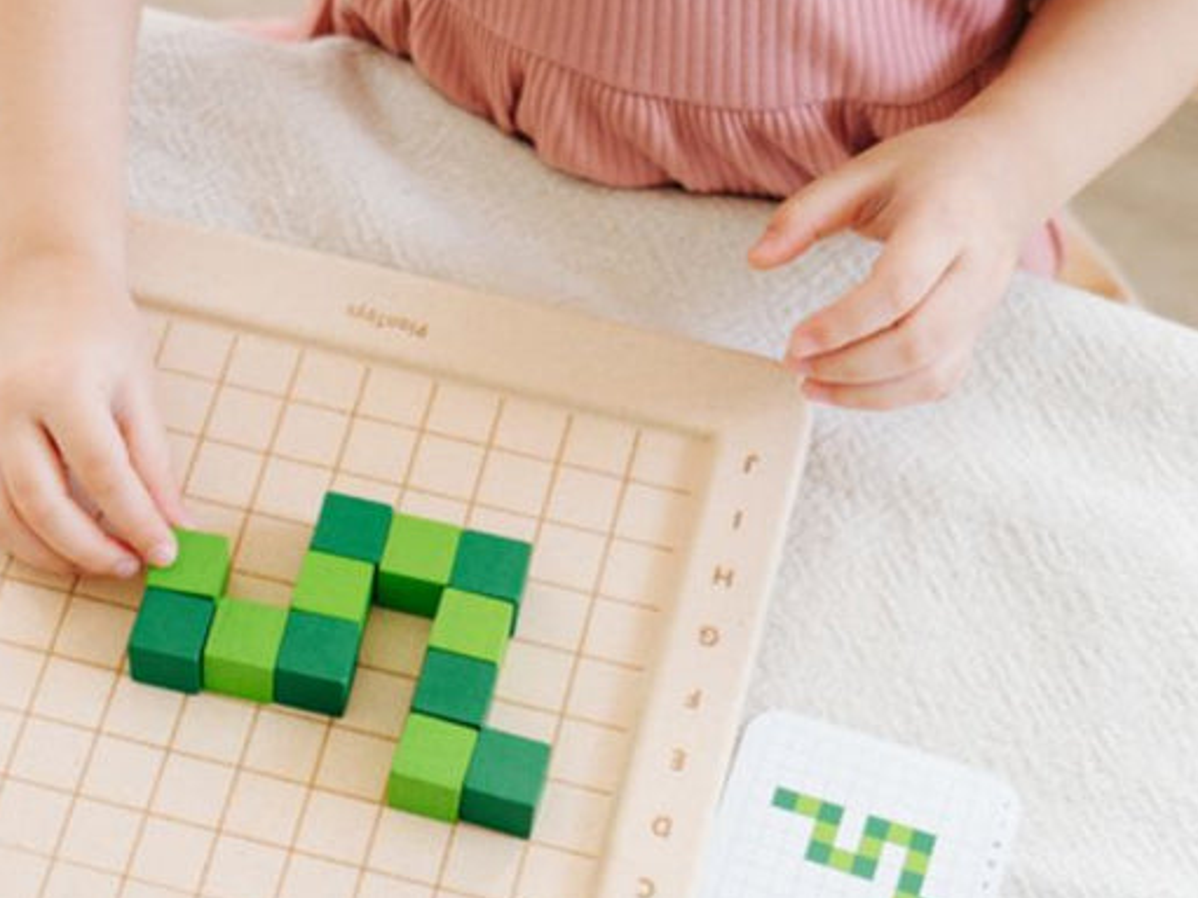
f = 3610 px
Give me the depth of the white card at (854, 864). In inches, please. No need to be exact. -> Estimated at 39 in.
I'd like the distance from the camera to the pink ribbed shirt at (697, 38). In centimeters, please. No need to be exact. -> Its depth is about 107 cm.
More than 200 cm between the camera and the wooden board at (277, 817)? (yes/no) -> no
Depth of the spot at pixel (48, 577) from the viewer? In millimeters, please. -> Close to 1016 mm.
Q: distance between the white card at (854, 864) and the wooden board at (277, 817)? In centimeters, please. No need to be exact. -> approx 16 cm
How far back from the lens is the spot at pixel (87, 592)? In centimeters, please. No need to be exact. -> About 102 cm from the camera.
